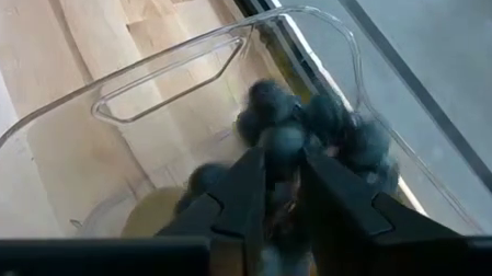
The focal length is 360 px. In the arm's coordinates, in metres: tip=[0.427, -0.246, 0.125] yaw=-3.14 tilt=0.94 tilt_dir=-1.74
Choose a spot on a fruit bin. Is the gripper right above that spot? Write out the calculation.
Fruit bin: at (115, 142)
Where the gripper would land: (285, 171)
Error right in the picture ≈ -0.074 m
Error up in the picture ≈ 0.058 m
Picture right, in the arm's axes = (cos(yaw), sin(yaw)) = (cos(-3.14), sin(-3.14)) = (-1.000, -0.002)
Picture up, in the arm's axes = (-sin(yaw), cos(yaw)) = (0.002, -1.000)
Move = error right × picture right + error up × picture up = -0.074 × (-1.000, -0.002) + 0.058 × (0.002, -1.000) = (0.074, -0.058) m
New position = tip + move = (0.427, -0.246) + (0.074, -0.058) = (0.501, -0.304) m
Length of the move = √(0.074² + (-0.058)²) = 0.094 m
Lined up (within 0.02 m)? 0.094 ≥ 0.02, so no
